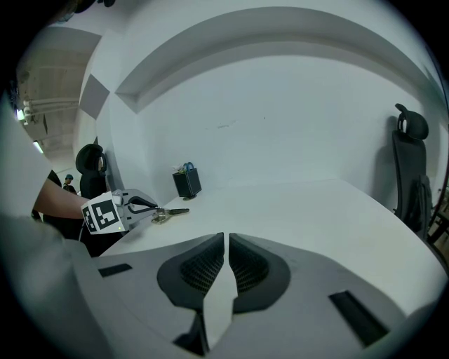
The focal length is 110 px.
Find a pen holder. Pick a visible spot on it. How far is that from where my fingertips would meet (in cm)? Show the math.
Where the fingertips would meet: at (218, 230), depth ≈ 10.7 cm
Pen holder: at (187, 184), depth ≈ 47.1 cm
Ahead = object depth - fingertip depth = 47.1 - 10.7 = 36.4 cm
Right of the fingertips ≈ -16.5 cm
Down from the fingertips ≈ -3.6 cm
Distance = √(ahead² + right² + down²) = √(36.4² + (-16.5)² + (-3.6)²) = 40.1 cm
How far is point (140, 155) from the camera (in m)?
0.626
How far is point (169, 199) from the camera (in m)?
0.670
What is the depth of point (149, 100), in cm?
50.4
